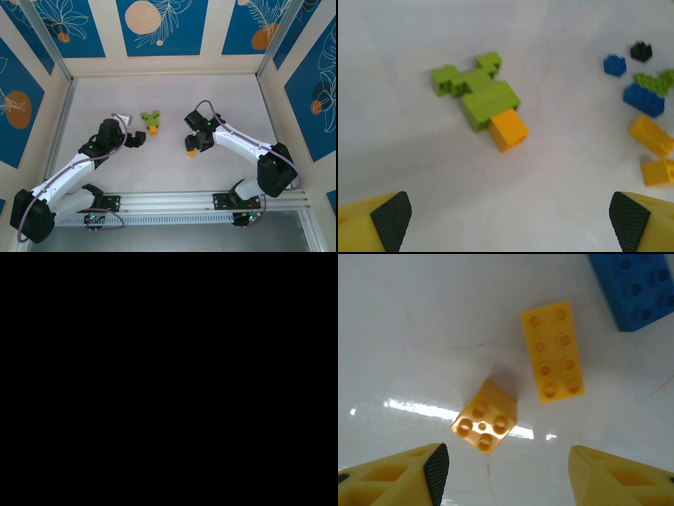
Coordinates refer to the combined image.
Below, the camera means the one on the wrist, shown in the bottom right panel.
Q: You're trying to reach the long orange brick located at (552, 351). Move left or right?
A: Right
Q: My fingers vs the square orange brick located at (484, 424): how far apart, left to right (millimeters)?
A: 15 millimeters left
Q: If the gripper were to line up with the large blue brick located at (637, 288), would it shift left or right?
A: Right
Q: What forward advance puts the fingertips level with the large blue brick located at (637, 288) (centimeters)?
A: Around 6.7 centimeters
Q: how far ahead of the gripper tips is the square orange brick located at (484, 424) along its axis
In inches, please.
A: Around 1.3 inches
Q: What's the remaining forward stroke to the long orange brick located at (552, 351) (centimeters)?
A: Around 6.1 centimeters
